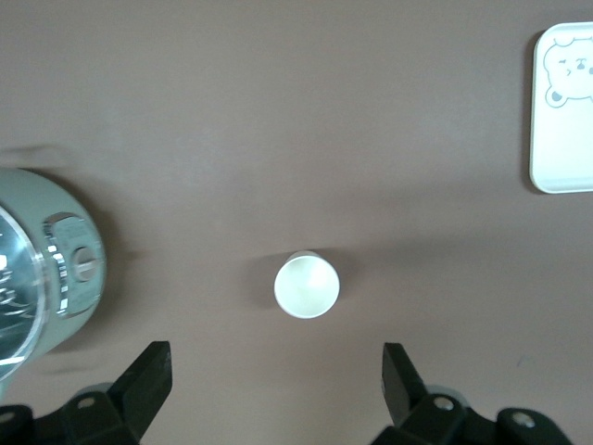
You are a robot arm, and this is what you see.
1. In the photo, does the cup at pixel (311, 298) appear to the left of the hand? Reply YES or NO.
NO
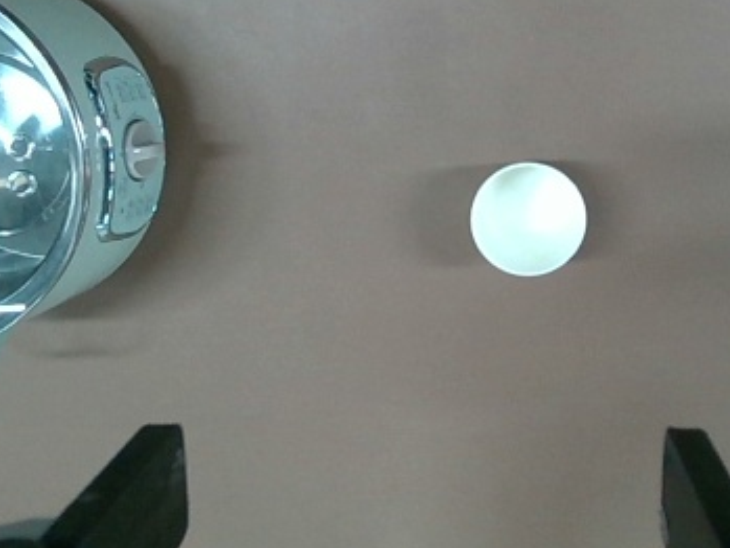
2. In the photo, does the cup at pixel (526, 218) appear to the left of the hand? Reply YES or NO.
NO
